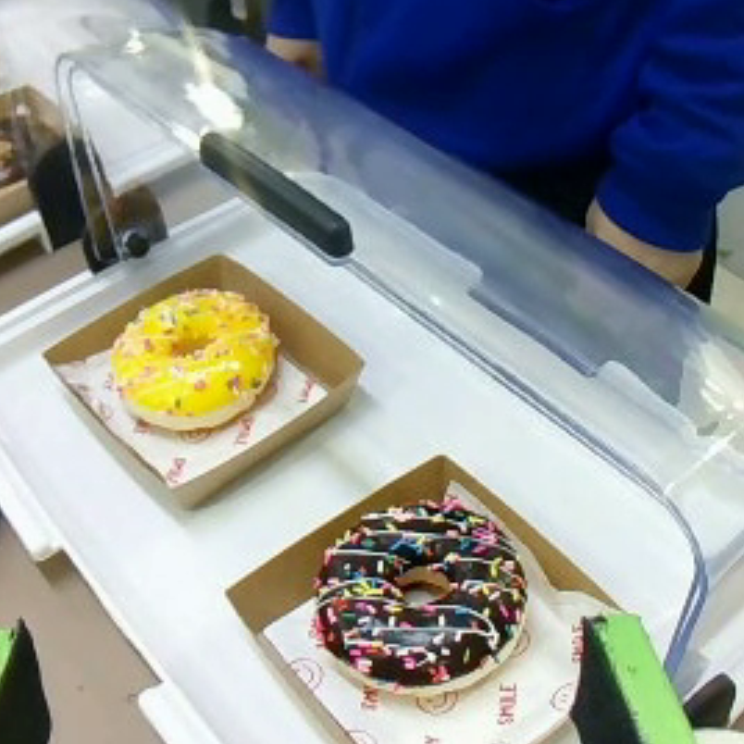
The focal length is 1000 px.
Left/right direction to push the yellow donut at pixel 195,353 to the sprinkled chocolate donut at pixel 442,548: right.
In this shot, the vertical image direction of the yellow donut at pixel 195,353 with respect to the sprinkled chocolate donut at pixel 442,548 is up.
